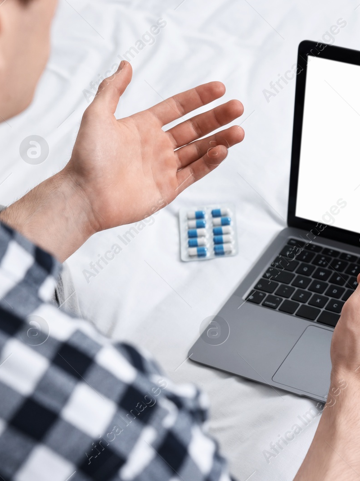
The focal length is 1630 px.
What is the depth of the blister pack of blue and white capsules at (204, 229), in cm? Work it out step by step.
Edges: (179, 233), (235, 233)
Real size ≈ 5.8 cm
Size in pixels = 235 − 179 = 56 px
Distance = focal length × real size ÷ size in pixels = 1630 × 5.8 ÷ 56 = 168.8 cm
